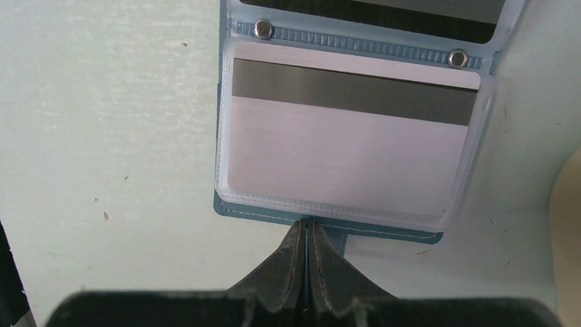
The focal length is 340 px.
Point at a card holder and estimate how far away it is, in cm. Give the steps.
Location: (356, 100)
Edges: (219, 107), (485, 118)
Size in pixels = √((485 − 219)² + (118 − 107)²) = 266 px
Actual size ≈ 9.6 cm
Distance = focal length × actual size / size in pixels = 340 × 9.6 / 266 = 12.3 cm
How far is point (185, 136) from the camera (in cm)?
14.4
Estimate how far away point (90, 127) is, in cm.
14.5
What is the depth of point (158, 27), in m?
0.13
